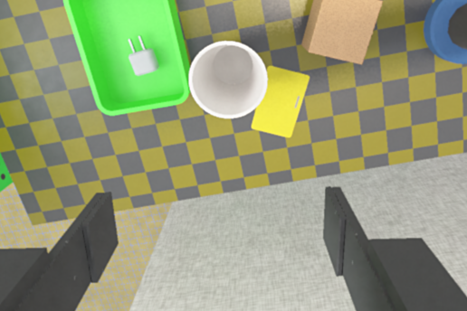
the charger at <143, 59> distance along gripper axis (cm): 31.9
the tray at <111, 48> distance along gripper axis (cm): 33.9
the box at <340, 24> offset from fingertips (cm): right: 10.9; up: 5.3; forward: 27.3
the tray at <111, 48> lateral displacement relative to the gripper (cm): left: 15.2
L/R offset from the gripper to the spot at <395, 96> (cm): right: 20.1
Own-frame vertical end effector shift toward the charger at <143, 59>: up
the charger at <143, 59> sideways distance from gripper (cm): left: 11.0
fingertip offset to the spot at <269, 48> (cm): right: 4.0; up: 2.2; forward: 33.7
